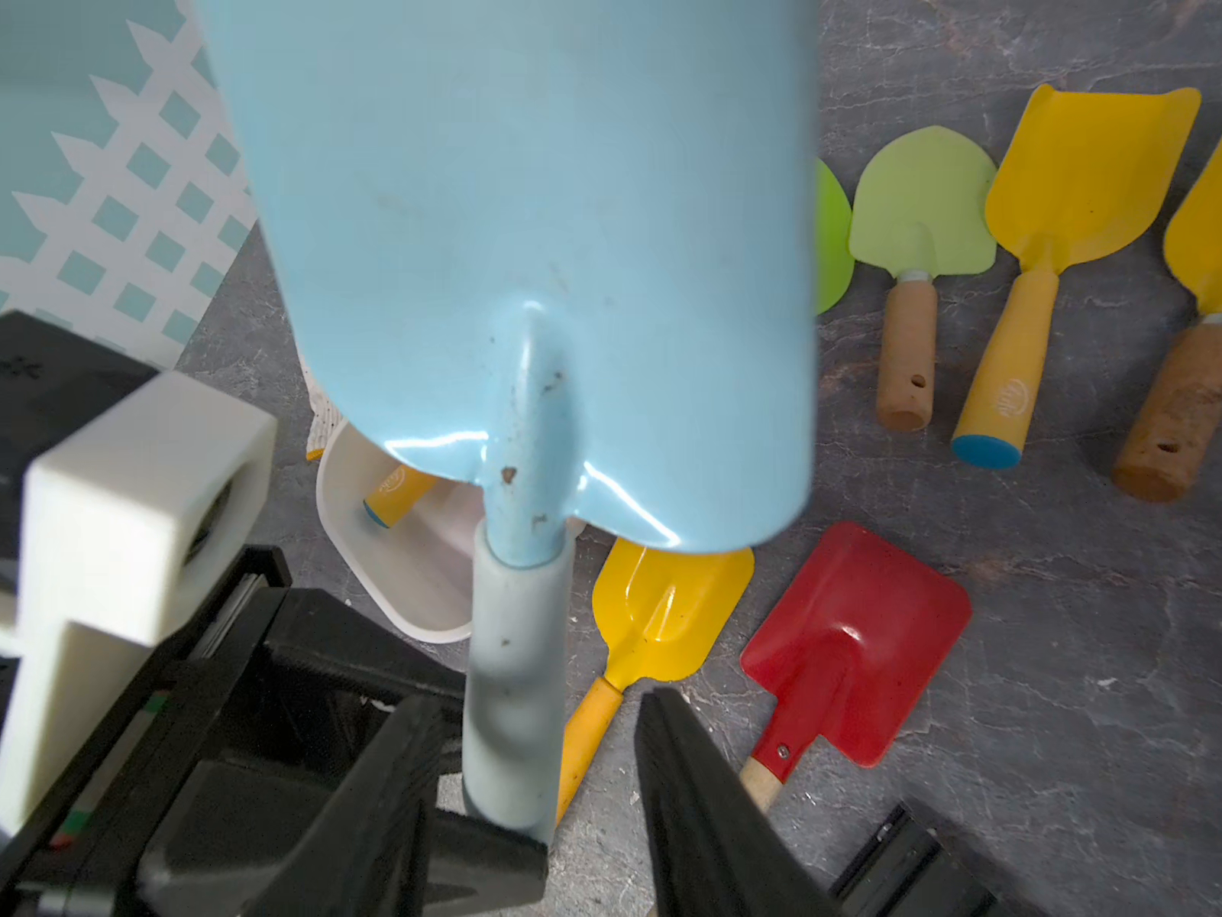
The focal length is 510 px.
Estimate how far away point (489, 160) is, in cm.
6.3
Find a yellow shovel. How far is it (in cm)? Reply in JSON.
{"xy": [664, 600], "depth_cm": 28.9}
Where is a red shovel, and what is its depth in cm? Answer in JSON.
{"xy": [847, 651], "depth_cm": 25.4}
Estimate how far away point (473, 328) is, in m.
0.078
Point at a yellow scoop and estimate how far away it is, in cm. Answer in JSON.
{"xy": [1081, 183], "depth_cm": 27.0}
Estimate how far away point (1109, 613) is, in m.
0.227
